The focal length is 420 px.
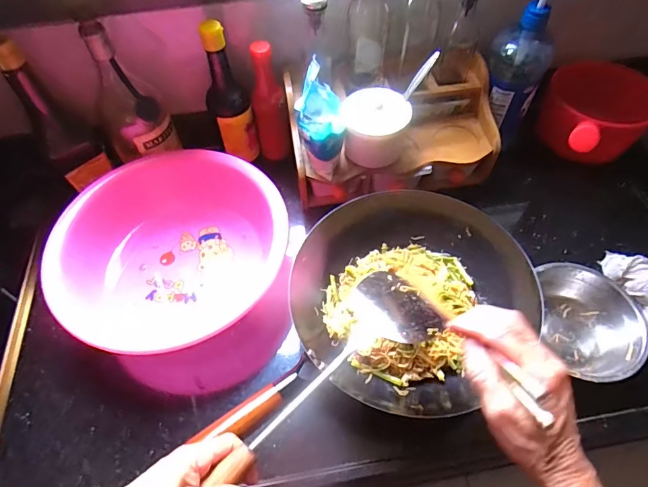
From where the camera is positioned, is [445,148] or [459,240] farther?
[445,148]

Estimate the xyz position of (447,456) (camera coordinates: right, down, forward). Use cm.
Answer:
(37.9, 65.4, 127.4)

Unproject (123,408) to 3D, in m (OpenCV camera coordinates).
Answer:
(-0.252, 0.207, 0.522)

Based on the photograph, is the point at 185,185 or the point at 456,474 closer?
the point at 185,185

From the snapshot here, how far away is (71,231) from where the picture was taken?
1.895ft

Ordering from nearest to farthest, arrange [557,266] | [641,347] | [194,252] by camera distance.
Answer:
[641,347]
[557,266]
[194,252]

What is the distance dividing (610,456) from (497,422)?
1695 mm

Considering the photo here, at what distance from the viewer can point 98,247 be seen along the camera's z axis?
1.980ft

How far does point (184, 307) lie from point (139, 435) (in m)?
0.169

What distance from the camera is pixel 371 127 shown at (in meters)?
0.584

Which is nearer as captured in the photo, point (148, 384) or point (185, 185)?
point (148, 384)

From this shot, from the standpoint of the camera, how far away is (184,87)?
0.791m

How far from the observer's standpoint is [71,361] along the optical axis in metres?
0.557

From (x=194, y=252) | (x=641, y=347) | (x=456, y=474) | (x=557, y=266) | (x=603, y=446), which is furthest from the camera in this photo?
(x=603, y=446)

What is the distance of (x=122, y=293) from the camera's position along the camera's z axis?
597mm

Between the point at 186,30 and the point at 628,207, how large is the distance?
79.4cm

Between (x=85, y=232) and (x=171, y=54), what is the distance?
35.5 centimetres

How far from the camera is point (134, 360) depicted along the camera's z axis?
0.552 meters

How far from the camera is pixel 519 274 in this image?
497 mm

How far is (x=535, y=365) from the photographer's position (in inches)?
11.40

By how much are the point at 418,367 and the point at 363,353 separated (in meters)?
0.071

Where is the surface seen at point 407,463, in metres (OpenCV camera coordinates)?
(0.262, 0.689, 1.306)

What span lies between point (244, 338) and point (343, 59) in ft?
1.492
